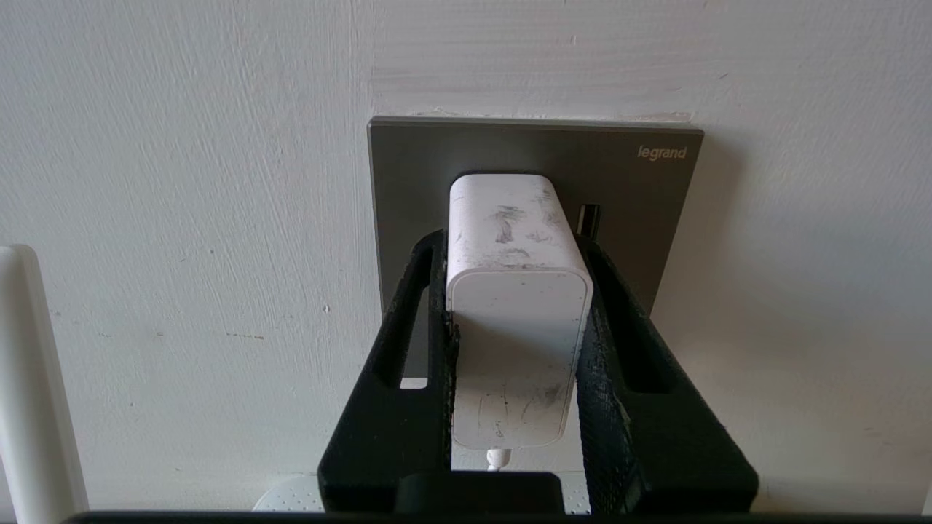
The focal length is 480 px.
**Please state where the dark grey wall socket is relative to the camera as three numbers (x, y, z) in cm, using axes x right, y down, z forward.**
[4.0, -2.7, 12.8]

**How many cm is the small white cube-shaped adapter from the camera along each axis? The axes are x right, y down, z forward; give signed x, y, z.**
[1.1, 0.3, 9.5]

